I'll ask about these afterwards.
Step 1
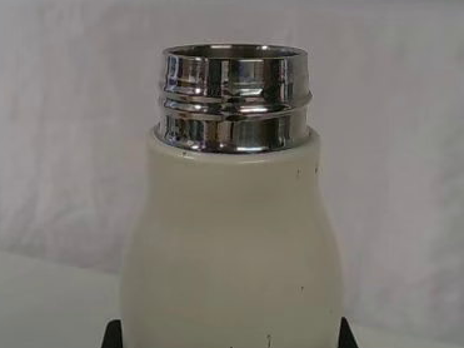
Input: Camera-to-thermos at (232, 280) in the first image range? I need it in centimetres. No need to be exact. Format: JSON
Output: {"estimate_cm": 13}
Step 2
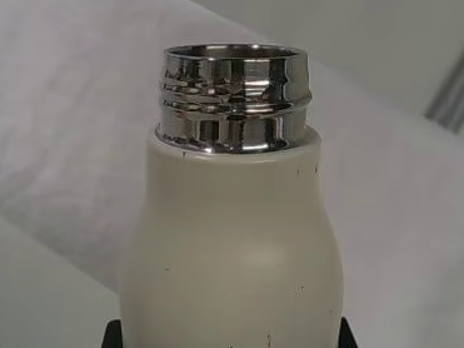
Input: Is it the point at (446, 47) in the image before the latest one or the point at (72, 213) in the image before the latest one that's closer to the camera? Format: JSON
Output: {"estimate": "point at (446, 47) in the image before the latest one"}
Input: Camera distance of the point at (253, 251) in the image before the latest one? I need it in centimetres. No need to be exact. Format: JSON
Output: {"estimate_cm": 13}
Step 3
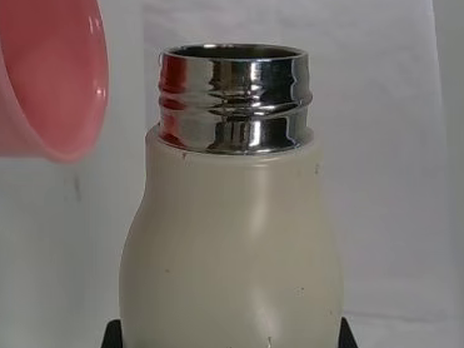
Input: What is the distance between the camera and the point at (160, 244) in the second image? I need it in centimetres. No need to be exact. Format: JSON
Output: {"estimate_cm": 13}
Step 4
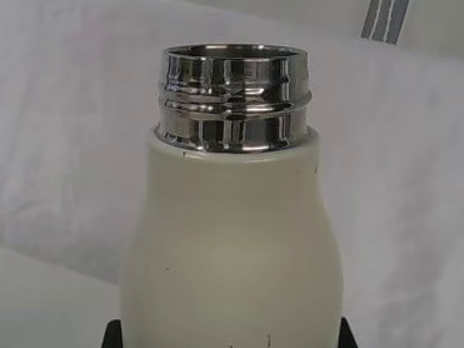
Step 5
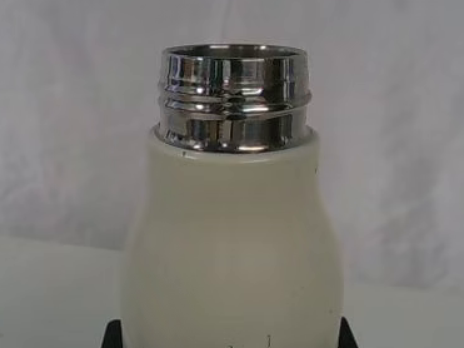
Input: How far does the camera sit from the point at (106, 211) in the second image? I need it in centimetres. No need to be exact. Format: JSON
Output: {"estimate_cm": 59}
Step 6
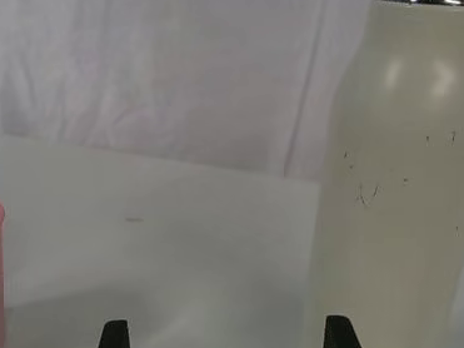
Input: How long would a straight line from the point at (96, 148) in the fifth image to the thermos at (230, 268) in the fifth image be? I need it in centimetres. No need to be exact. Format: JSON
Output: {"estimate_cm": 46}
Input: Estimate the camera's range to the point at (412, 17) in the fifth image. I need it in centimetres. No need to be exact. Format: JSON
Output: {"estimate_cm": 47}
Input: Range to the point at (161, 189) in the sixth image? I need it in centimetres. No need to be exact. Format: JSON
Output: {"estimate_cm": 52}
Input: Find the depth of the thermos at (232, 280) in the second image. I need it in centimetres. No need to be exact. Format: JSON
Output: {"estimate_cm": 13}
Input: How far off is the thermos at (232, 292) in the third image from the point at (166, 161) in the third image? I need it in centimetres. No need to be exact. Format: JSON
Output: {"estimate_cm": 4}
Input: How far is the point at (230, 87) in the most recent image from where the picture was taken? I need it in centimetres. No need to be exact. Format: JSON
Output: {"estimate_cm": 62}
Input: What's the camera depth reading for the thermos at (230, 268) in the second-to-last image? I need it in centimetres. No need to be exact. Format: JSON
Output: {"estimate_cm": 13}
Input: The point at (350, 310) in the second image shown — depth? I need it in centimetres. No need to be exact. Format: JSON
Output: {"estimate_cm": 53}
